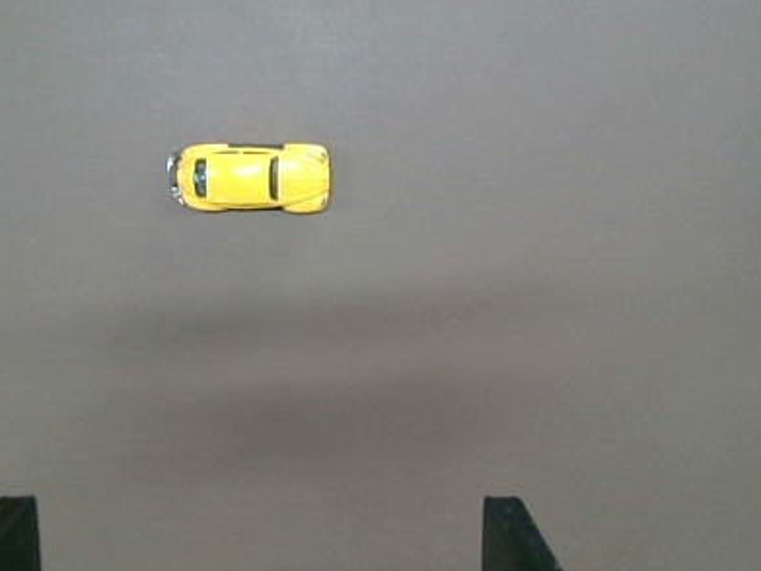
the yellow beetle car est. width	1.7 inches.
depth to the yellow beetle car	20.1 inches.
length estimate for the yellow beetle car	4.4 inches.
